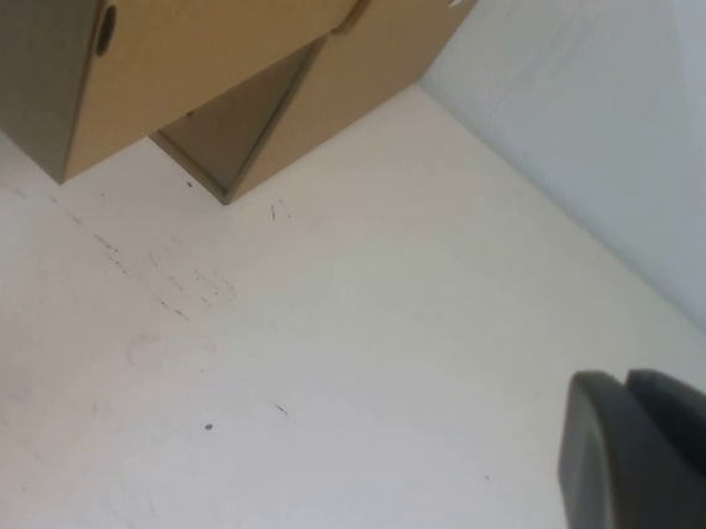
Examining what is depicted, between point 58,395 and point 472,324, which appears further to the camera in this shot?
point 472,324

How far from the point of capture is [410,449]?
439 mm

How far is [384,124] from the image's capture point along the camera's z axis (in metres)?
0.671

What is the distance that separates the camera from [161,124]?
0.293 metres

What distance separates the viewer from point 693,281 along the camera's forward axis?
71.1cm

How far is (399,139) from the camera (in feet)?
2.191

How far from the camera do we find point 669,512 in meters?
0.074

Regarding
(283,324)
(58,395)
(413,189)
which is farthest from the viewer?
(413,189)

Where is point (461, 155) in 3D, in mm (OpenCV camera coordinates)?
(102, -103, 708)

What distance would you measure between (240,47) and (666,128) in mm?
477

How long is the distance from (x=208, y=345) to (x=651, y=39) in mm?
453

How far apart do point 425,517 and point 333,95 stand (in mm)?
271

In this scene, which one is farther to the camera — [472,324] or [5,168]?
[472,324]

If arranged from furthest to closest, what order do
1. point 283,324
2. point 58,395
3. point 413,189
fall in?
point 413,189
point 283,324
point 58,395

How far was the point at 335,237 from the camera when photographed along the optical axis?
0.532 meters

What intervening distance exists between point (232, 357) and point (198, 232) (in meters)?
0.092

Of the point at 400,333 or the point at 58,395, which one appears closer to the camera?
the point at 58,395

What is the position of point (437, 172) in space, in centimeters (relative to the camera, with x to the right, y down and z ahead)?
(7.5, -8.2, 66.6)

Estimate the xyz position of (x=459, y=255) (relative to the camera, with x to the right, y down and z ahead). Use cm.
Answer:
(8.6, -0.7, 59.8)

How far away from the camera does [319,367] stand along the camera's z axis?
0.443 meters

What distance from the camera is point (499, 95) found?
707 mm

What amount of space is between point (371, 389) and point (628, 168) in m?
0.372

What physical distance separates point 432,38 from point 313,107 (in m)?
0.193
